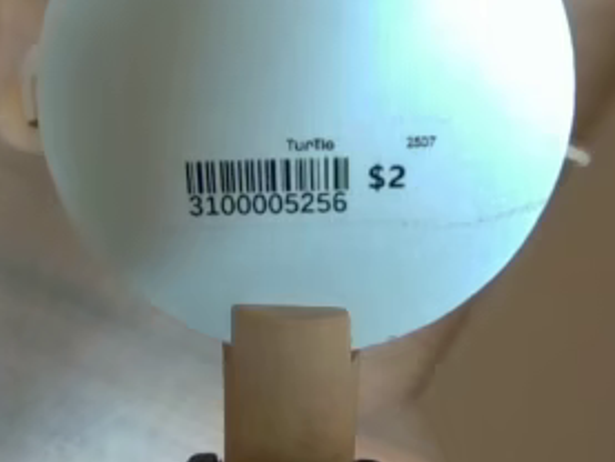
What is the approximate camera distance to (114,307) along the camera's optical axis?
210mm

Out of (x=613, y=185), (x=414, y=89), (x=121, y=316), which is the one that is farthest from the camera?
(x=121, y=316)

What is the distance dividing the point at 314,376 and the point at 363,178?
0.02 m

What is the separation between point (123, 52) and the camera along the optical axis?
8.4 cm

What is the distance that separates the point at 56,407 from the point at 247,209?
0.517 feet

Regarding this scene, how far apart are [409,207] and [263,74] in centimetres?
2.3

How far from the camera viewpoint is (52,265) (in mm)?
205

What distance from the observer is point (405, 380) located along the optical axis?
0.23m

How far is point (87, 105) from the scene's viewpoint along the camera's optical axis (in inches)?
3.37

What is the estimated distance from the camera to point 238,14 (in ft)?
0.27

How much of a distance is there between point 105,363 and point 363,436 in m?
0.08

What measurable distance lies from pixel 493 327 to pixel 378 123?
0.467 feet

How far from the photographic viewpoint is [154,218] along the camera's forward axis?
0.282 feet

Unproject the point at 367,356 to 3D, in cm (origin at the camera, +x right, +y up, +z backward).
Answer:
(1.8, -3.9, -22.3)

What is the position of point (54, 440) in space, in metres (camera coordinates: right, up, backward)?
(-0.077, -0.064, -0.218)

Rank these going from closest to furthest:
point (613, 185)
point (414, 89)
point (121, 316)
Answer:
1. point (414, 89)
2. point (613, 185)
3. point (121, 316)

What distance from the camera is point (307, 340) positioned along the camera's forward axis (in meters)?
0.08

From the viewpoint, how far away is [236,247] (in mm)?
85

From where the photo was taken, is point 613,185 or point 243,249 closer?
point 243,249

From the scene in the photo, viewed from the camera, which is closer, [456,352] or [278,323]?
[278,323]

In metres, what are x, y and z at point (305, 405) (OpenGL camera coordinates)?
(0.000, -0.020, -0.082)

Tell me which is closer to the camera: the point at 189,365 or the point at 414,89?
the point at 414,89

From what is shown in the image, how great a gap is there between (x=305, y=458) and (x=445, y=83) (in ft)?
0.15
